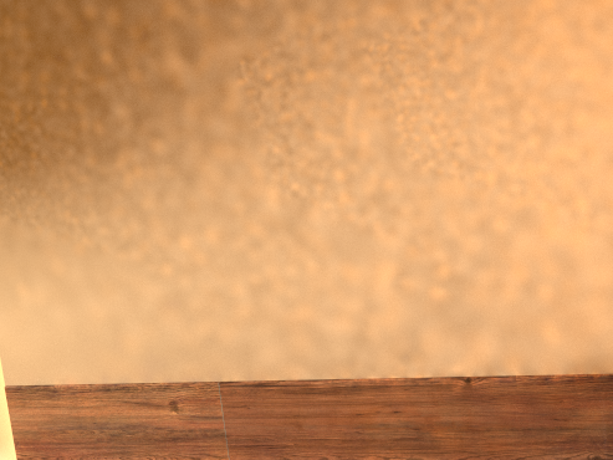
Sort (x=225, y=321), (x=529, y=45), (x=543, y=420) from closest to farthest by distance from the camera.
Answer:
1. (x=529, y=45)
2. (x=543, y=420)
3. (x=225, y=321)

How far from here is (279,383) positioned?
360cm

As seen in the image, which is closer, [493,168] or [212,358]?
[493,168]

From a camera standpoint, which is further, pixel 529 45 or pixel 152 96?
pixel 152 96

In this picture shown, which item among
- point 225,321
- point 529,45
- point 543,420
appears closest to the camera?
point 529,45

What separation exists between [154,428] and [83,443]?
0.28 metres

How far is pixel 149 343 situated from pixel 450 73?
1354 mm

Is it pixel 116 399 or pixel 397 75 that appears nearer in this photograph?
pixel 397 75

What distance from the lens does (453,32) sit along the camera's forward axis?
3.20 meters

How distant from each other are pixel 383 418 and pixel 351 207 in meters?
0.69

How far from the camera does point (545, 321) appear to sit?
333 cm

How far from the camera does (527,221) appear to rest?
3.27 metres

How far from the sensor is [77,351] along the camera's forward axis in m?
3.79

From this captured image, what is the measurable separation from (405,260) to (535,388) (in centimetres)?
55

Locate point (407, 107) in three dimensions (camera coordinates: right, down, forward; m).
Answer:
(0.30, -0.37, 3.28)

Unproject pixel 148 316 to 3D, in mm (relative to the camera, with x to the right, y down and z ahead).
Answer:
(-524, 286, 3684)

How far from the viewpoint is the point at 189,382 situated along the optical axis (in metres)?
3.70

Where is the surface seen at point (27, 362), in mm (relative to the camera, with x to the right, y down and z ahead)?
(-964, 457, 3853)

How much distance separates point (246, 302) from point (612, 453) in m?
1.22

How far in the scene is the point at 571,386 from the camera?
131 inches

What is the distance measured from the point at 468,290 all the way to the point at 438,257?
0.13 m

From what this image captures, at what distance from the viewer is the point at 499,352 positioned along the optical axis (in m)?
3.39

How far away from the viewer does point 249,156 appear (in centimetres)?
346
